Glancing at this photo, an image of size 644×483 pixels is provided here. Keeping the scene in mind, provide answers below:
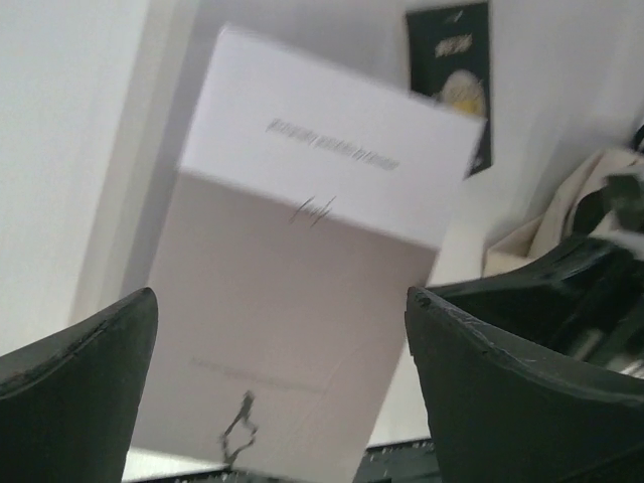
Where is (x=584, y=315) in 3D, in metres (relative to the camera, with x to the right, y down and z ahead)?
(0.156, 0.044, 0.272)

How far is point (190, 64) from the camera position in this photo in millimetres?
272

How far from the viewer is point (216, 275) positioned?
0.865 feet

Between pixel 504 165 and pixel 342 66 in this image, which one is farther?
pixel 504 165

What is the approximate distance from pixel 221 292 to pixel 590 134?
515mm

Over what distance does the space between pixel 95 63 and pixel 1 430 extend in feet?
0.780

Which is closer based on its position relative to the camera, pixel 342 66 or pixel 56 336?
pixel 56 336

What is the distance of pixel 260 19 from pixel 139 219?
159mm

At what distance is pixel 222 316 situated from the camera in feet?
0.883

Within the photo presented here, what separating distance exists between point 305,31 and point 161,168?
0.472 feet

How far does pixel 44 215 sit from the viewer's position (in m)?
0.246

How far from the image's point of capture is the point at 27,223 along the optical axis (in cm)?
24.2

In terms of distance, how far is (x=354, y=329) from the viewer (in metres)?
0.295

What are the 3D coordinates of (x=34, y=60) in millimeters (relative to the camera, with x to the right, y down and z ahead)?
(-159, -100, 224)

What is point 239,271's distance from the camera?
0.877 feet

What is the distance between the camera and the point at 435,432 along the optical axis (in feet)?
0.400

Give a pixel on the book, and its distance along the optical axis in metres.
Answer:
(299,252), 0.276 metres

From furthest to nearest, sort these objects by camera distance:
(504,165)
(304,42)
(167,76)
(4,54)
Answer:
1. (504,165)
2. (304,42)
3. (167,76)
4. (4,54)
